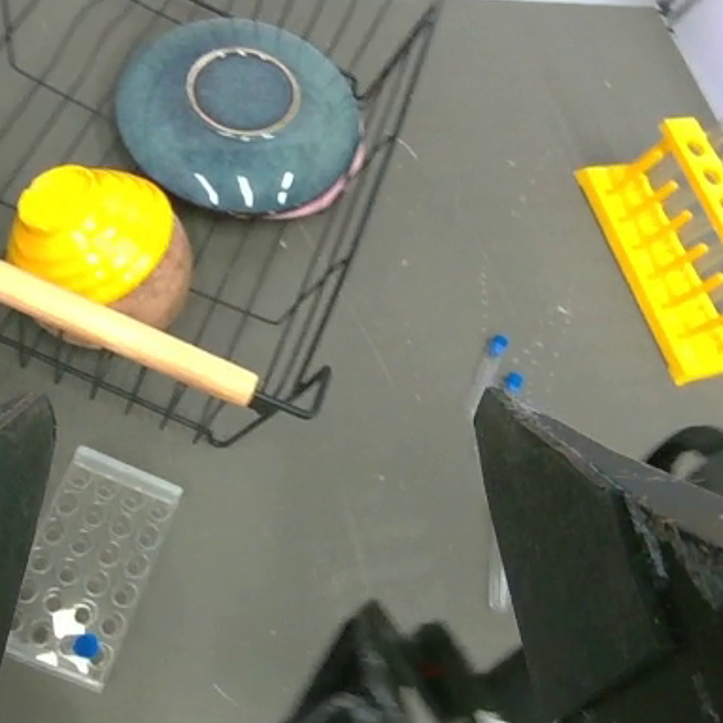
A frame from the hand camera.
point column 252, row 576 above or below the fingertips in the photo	below
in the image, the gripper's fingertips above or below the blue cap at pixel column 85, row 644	above
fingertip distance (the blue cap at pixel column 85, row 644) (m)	0.366
